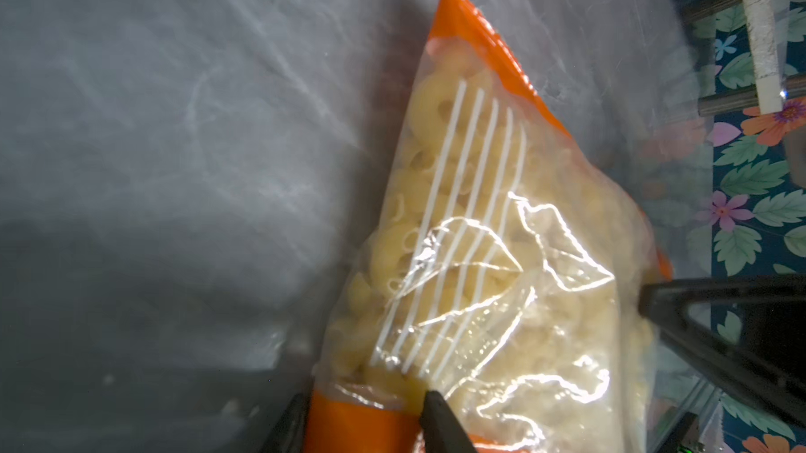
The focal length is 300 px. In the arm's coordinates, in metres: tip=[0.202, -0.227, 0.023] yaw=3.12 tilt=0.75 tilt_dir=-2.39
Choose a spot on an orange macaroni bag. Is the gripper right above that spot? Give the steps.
Orange macaroni bag: at (485, 309)
Going straight down, the gripper lands at: (367, 411)
Offset right in the image: about 0.023 m
Offset up in the image: about 0.032 m
Image right, in the arm's axes = (cos(yaw), sin(yaw)) = (cos(3.12), sin(3.12)) = (-1.000, 0.022)
Image up, in the arm's axes = (-sin(yaw), cos(yaw)) = (-0.022, -1.000)
Move = offset right * image right + offset up * image up = 0.023 * (-1.000, 0.022) + 0.032 * (-0.022, -1.000) = (-0.024, -0.031) m
Target = tip + move = (0.202, -0.227) + (-0.024, -0.031) = (0.178, -0.258) m
Length of the move = sqrt((-0.024)^2 + (-0.031)^2) = 0.039 m
Lined up (within 0.02 m)? 0.039 >= 0.02, so no
